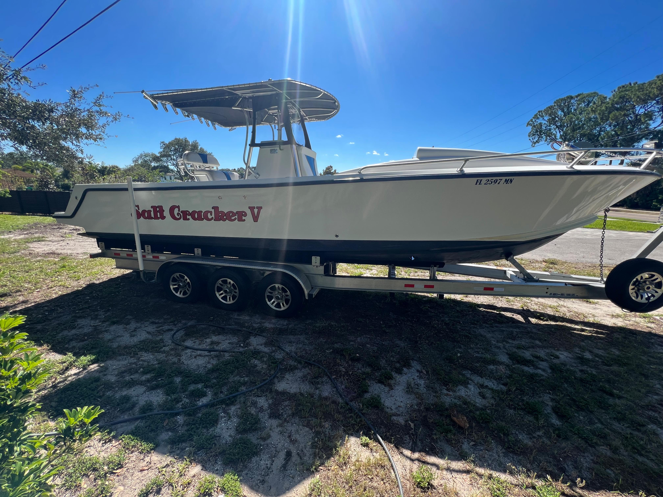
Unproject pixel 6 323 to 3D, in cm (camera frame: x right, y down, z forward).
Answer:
(-165, 38, 136)

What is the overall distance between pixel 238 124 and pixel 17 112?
435 cm

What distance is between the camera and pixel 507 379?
2879 mm

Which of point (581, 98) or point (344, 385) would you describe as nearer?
point (344, 385)

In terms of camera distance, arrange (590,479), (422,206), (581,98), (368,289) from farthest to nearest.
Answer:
(581,98)
(368,289)
(422,206)
(590,479)

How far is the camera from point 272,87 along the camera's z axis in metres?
3.87

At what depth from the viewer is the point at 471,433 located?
222 centimetres

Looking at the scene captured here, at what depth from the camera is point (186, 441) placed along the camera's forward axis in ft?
6.86

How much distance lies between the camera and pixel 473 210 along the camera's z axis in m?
3.16

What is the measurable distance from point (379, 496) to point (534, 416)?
1636mm

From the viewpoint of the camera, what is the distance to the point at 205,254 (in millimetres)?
4566

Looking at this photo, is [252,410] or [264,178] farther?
[264,178]

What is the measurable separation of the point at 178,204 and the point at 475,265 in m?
5.16

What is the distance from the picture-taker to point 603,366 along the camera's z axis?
10.2 feet

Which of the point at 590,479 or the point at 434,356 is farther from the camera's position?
the point at 434,356

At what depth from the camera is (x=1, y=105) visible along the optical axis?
16.8ft

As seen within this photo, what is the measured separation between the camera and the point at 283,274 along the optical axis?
13.1ft

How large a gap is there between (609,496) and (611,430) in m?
0.70

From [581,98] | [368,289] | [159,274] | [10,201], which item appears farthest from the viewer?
[581,98]

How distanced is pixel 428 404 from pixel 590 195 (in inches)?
116

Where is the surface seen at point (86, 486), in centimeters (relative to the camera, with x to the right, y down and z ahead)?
(-161, 157, 177)

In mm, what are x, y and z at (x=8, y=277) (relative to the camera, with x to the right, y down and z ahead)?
(-6879, 608, 5727)

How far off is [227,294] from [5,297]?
406cm
